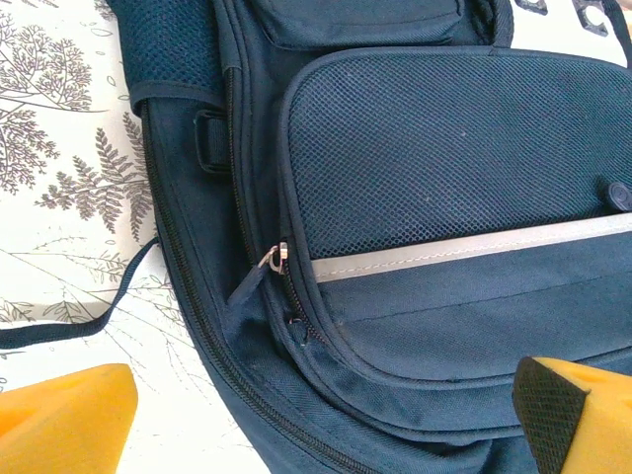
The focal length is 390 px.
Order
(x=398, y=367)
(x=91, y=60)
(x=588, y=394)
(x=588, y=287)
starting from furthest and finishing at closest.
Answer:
(x=91, y=60), (x=588, y=287), (x=398, y=367), (x=588, y=394)

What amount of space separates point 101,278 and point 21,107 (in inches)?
4.07

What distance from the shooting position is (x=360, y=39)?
0.19 metres

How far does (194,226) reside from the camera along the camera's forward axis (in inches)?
7.11

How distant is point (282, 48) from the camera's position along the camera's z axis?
194mm

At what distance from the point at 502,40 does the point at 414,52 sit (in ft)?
0.18

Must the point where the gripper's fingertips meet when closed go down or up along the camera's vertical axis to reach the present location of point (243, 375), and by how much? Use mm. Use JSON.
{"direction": "down", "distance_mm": 25}

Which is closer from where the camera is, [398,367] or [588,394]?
[588,394]

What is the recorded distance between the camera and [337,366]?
172mm

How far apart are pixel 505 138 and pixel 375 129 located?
0.07m

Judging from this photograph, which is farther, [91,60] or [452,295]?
[91,60]

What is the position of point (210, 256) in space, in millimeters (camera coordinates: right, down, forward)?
(-51, 9, 180)

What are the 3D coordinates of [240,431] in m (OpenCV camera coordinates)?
(-0.044, 0.109, 0.215)

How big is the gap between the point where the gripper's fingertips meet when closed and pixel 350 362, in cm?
6.2

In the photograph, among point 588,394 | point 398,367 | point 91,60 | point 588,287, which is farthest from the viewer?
point 91,60

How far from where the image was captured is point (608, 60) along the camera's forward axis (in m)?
0.24

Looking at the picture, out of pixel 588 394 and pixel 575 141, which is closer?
pixel 588 394

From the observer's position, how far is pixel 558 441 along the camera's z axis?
3.08 inches

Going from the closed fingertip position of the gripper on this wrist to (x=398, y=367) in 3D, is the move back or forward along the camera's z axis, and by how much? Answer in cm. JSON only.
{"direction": "forward", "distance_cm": 6.3}

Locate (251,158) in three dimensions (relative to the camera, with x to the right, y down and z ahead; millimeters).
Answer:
(-32, -37, 179)

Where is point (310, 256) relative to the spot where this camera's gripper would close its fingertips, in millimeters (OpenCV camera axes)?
(-5, -27, 64)

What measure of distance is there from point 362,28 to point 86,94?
0.528 ft

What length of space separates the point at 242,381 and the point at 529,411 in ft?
0.37

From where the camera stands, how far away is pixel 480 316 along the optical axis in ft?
0.56

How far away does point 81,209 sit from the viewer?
208 mm

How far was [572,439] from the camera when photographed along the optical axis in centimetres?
7.4

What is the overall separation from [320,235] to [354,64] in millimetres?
85
